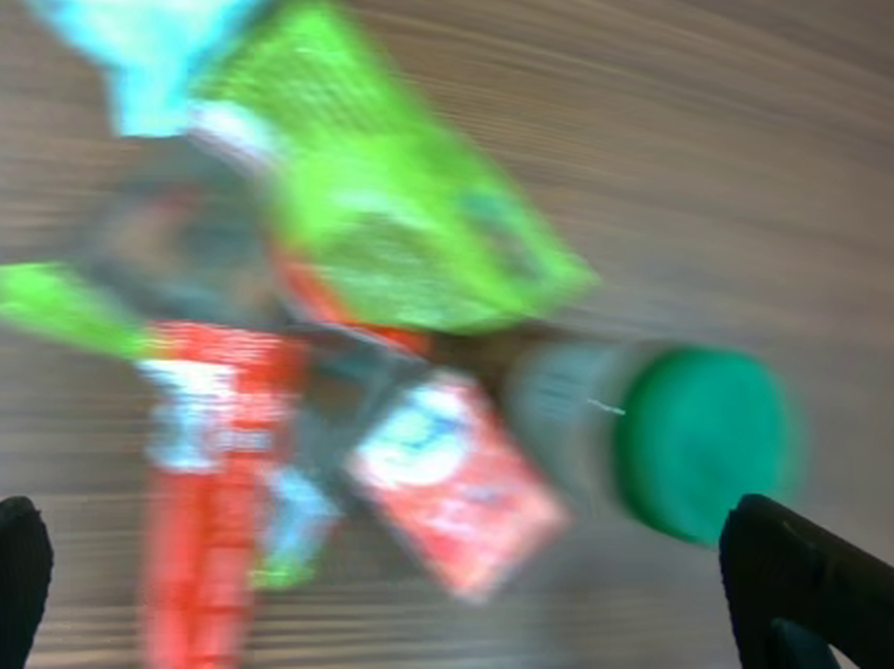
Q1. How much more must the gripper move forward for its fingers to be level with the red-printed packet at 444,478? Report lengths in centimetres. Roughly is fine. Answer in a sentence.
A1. For the fingertips to be even with the red-printed packet at 444,478, the arm must advance 12cm.

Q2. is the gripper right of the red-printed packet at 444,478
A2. Nope

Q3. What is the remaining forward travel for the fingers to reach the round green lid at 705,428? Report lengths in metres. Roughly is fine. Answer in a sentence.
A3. The along-axis distance from the fingertips to the round green lid at 705,428 works out to 0.10m.

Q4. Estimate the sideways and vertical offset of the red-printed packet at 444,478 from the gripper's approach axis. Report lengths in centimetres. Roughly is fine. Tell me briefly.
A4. Go 2cm to the right and 9cm down.

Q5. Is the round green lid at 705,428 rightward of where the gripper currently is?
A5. Yep

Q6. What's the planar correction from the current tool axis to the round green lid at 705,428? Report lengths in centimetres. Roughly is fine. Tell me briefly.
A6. The gripper should go 10cm to the right and 6cm down.

